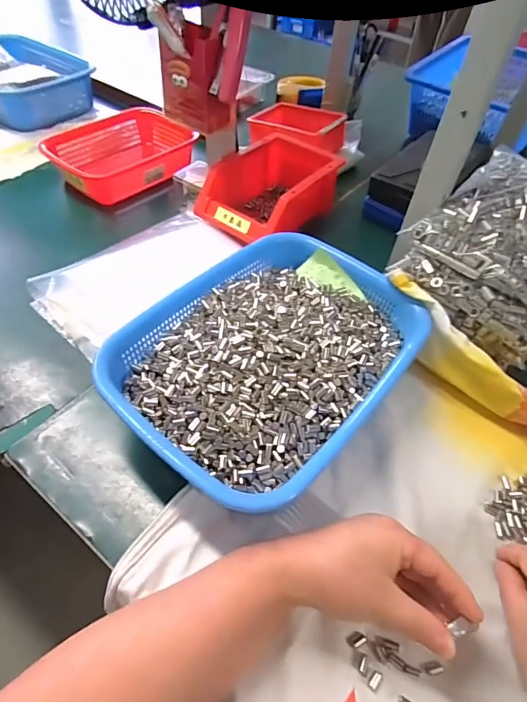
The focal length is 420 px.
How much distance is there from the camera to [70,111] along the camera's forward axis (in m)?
0.756

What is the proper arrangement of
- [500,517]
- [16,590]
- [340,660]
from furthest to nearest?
[16,590]
[500,517]
[340,660]

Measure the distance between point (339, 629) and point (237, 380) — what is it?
19.7 centimetres

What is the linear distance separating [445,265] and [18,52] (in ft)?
3.138

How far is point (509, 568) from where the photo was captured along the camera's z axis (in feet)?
1.032

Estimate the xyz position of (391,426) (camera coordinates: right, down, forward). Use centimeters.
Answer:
(12.3, 7.3, 40.6)

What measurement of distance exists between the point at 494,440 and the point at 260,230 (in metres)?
0.353

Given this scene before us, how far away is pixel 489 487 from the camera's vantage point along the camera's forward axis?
37.7 centimetres

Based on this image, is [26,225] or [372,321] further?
[26,225]

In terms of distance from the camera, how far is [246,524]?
0.336 m

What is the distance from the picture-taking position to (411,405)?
0.422 meters

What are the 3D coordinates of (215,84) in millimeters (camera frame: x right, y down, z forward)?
(-54, -298, 469)

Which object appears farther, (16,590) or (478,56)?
(16,590)

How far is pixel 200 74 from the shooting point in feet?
1.515

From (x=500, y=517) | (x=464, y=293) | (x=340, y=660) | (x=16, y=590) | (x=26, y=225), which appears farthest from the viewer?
(x=16, y=590)

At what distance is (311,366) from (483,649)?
0.783 feet

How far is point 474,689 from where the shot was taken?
0.921 ft

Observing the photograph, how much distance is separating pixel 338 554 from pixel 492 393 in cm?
22.7

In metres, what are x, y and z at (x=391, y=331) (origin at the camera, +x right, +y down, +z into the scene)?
(0.131, -0.020, 0.432)

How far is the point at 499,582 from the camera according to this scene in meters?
0.316

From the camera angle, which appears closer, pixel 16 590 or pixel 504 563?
pixel 504 563

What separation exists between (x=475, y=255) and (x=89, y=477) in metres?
0.402

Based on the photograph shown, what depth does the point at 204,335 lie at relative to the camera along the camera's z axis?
38.9cm
